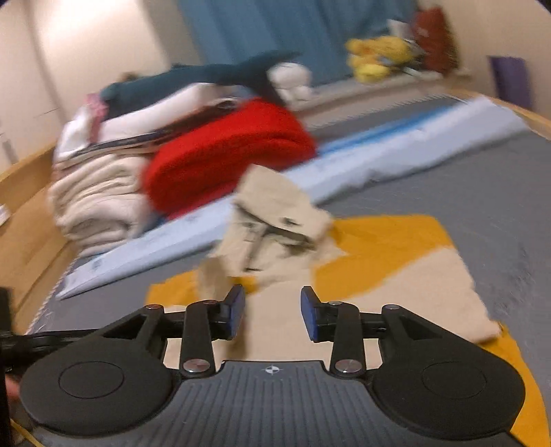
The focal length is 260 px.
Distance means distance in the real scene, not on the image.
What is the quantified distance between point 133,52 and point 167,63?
0.24 metres

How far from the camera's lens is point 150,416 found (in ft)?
0.12

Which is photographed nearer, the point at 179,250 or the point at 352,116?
the point at 179,250

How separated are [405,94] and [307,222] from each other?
3.486ft

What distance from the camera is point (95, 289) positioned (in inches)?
29.00

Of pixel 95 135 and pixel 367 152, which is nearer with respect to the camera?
pixel 367 152

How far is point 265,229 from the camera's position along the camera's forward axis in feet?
1.81

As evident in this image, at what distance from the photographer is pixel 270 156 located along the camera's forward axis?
741mm

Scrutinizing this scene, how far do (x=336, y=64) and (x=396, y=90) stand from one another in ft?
2.41

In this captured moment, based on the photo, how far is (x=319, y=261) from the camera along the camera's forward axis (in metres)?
0.44

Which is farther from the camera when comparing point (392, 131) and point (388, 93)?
point (388, 93)

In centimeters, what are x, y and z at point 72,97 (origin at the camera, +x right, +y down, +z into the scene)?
(-127.6, -85.6, 108.4)

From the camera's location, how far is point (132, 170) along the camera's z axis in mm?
833

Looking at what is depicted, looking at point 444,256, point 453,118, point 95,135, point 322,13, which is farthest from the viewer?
point 322,13

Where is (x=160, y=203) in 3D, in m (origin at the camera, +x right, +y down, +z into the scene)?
(-0.397, -0.098, 0.841)

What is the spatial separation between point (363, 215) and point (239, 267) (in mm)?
281

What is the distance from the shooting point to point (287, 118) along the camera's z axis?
2.564ft

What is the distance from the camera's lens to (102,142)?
824 mm

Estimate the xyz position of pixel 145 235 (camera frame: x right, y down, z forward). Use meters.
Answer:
(-0.455, 0.014, 0.838)

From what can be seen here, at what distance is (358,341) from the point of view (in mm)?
69

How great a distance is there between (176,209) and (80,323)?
52.1cm

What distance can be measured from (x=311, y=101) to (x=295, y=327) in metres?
1.09

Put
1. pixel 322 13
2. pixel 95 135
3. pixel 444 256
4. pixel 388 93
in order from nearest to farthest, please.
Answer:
pixel 444 256 < pixel 95 135 < pixel 388 93 < pixel 322 13
